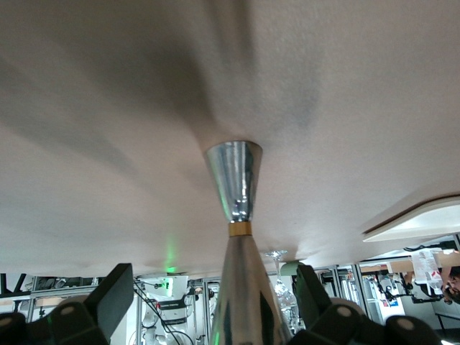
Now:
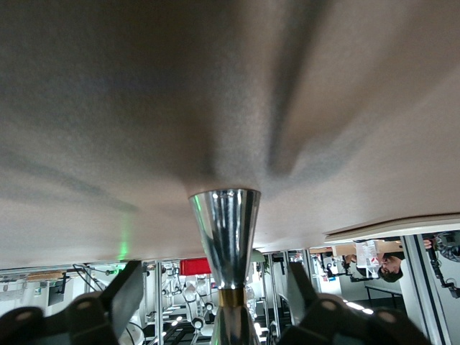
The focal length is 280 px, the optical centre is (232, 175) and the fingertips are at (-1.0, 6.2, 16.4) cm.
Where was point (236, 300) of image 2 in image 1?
[243, 231]
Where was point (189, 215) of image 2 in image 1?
[211, 186]
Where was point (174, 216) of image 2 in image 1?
[199, 187]
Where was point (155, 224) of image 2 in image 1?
[186, 203]
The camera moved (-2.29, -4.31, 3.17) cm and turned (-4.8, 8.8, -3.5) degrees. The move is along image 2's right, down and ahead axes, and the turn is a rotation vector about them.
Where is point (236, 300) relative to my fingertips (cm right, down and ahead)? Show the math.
In image 1: (243, 231)
Lens distortion: small
Without the rotation = (243, 231) rotated by (4.8, -8.8, 3.5) degrees = (197, 206)
Shift in y = 206 - 300 = -94 px
Pixels from centre = 206 - 175 = 31 px
Depth = (focal length * move down - pixels from centre * move ahead) / shift = (280 * (-4.31) - 31 * 3.17) / (-94) = (-1206.8 - 98.27) / (-94) = -1305.07 / (-94) = 13.9 cm
Right of the camera = (x - centre x) * depth / focal length = (236 - 232) * 13.9 / 280 = 0.2 cm
Down from the camera = (y - centre y) * depth / focal length = (300 - 175) * 13.9 / 280 = 6.2 cm
Offset = (right, down, depth) - fingertips = (0.2, 6.2, 13.9) - (-1.0, 6.2, 16.4) = (1.2, 0.0, -2.5) cm
Between the fingers? maybe
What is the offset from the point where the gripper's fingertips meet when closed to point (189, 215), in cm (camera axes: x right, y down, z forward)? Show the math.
In image 1: (211, 186)
Lens distortion: small
Without the rotation = (211, 186) rotated by (4.8, -8.8, 3.5) degrees = (167, 160)
Shift in y = 160 - 215 = -55 px
Pixels from centre = 160 - 175 = -15 px
Depth = (focal length * move down - pixels from centre * move ahead) / shift = (280 * (-4.31) - (-15) * 3.17) / (-55) = (-1206.8 - (-47.55)) / (-55) = -1159.25 / (-55) = 21.1 cm
Right of the camera = (x - centre x) * depth / focal length = (189 - 232) * 21.1 / 280 = -3.2 cm
Down from the camera = (y - centre y) * depth / focal length = (215 - 175) * 21.1 / 280 = 3.0 cm
Offset = (right, down, depth) - fingertips = (-3.2, 3.0, 21.1) - (-1.0, 6.2, 16.4) = (-2.2, -3.2, 4.7) cm
Between the fingers? no
